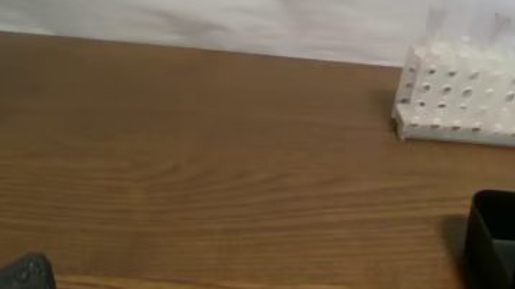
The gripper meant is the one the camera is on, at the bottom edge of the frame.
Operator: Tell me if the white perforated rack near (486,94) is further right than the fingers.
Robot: yes
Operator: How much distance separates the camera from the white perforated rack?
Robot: 18.5in
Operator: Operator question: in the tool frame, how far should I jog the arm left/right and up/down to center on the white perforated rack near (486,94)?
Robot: 7.4in to the right and 4.7in down
